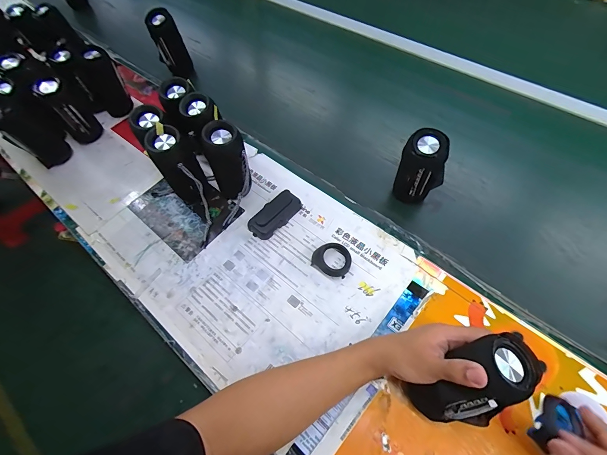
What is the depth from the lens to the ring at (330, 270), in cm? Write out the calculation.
Edge pixels: (310, 260), (351, 260)
True span across the view ≈ 7.0 cm
Span in the image = 351 - 310 = 41 px
Focal length ≈ 310 px
Depth = focal length · true span / span in the image = 310 · 7.0 / 41 = 52.9 cm
